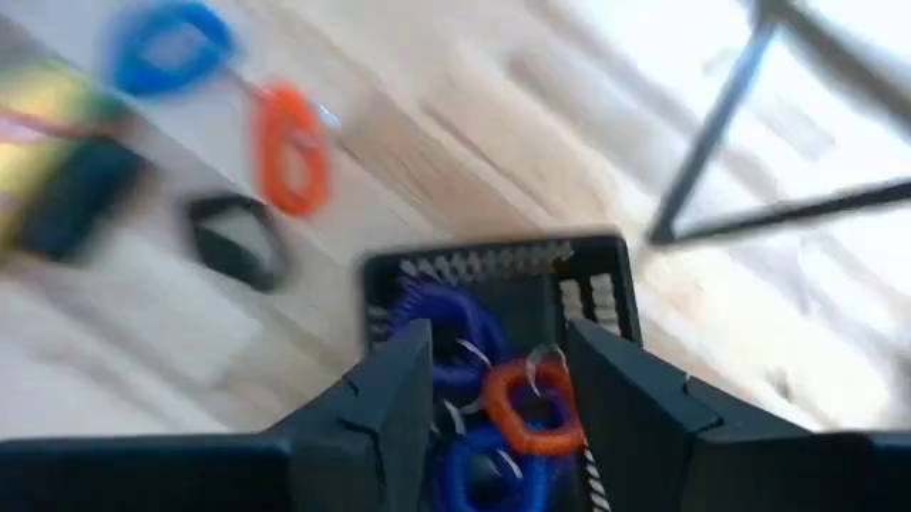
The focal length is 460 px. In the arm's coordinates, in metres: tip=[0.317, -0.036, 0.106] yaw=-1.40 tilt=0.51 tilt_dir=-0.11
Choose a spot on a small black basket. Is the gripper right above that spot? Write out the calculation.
Small black basket: pixel (598, 285)
Going straight down, the gripper lands at: (452, 324)
Offset right in the image ≈ 0.065 m
Offset up in the image ≈ 0.018 m
Image right, in the arm's axes = (cos(yaw), sin(yaw)) = (cos(-1.40), sin(-1.40)) = (0.170, -0.985)
Image up, in the arm's axes = (-sin(yaw), cos(yaw)) = (0.985, 0.170)
Move = offset right × image right + offset up × image up = 0.065 × (0.170, -0.985) + 0.018 × (0.985, 0.170) = (0.029, -0.061) m
Goal = tip + move = (0.317, -0.036) + (0.029, -0.061) = (0.346, -0.097) m
Distance to move = √(0.029² + (-0.061)²) = 0.068 m
Lined up (within 0.02 m)? 0.068 ≥ 0.02, so no
